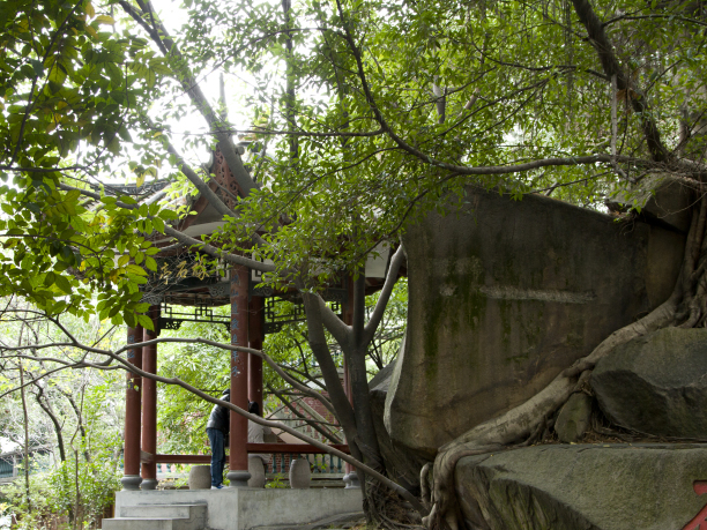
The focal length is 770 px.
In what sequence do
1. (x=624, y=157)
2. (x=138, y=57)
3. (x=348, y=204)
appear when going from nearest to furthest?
(x=138, y=57) < (x=624, y=157) < (x=348, y=204)

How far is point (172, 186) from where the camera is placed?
29.0 feet

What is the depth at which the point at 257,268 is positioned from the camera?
7.15 meters

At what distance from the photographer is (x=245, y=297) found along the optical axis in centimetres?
948

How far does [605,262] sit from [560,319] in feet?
2.25

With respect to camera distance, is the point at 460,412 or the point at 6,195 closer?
the point at 6,195

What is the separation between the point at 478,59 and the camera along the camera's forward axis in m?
6.57

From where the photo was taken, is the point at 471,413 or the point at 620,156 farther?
the point at 471,413

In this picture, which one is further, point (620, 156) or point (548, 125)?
point (548, 125)

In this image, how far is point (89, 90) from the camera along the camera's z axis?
3182 millimetres

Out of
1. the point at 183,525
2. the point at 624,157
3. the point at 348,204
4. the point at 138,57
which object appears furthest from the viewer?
the point at 183,525

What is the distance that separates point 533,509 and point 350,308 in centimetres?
519

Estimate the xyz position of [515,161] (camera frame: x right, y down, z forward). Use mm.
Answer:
(1319, -844, 6379)

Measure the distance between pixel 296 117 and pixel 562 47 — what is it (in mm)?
2164

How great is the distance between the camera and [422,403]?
250 inches

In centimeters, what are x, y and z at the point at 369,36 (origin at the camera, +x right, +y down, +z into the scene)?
(12, -191, 651)

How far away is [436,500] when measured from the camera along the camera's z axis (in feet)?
19.6

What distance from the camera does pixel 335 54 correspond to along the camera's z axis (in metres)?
5.50

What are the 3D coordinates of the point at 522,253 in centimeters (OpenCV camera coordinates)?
(145, -9, 669)

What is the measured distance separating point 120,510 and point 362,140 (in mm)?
6634

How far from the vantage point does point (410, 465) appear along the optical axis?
709 centimetres

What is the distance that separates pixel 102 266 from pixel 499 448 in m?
3.53

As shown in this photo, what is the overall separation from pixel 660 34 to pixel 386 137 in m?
2.09
